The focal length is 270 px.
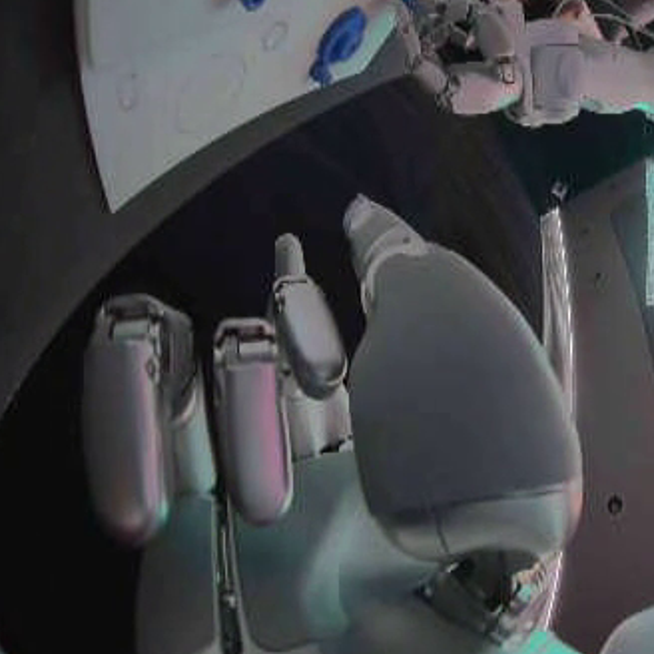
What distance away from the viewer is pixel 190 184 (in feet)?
0.861

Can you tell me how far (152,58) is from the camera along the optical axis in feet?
0.321

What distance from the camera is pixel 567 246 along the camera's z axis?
6.343 ft

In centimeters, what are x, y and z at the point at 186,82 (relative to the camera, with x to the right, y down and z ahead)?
(-9.7, -12.3, 13.4)

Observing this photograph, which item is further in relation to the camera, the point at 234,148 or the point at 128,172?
the point at 234,148

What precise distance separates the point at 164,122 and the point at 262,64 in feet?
0.301

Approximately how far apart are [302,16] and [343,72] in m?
0.186

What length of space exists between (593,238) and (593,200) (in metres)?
0.464

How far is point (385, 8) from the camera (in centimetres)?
22.3

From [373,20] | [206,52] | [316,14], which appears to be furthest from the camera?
[373,20]

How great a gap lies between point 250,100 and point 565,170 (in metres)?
3.310

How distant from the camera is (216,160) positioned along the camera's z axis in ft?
0.890

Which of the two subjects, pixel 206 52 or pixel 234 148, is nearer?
pixel 206 52

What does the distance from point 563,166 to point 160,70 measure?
3381 mm

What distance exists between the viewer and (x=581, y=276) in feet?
5.554

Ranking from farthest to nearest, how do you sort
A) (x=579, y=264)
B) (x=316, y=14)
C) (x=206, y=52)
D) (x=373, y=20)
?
(x=579, y=264), (x=373, y=20), (x=316, y=14), (x=206, y=52)

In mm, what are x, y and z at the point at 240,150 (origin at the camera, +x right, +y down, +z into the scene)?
(-115, -175, 303)

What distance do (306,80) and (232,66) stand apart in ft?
0.445

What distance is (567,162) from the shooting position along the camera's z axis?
73.30 inches

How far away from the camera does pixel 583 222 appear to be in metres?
1.823

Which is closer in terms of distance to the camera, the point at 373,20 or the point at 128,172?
the point at 128,172

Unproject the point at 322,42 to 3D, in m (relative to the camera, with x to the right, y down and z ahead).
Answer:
(-0.013, -0.224, 0.207)

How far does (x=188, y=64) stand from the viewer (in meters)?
0.123
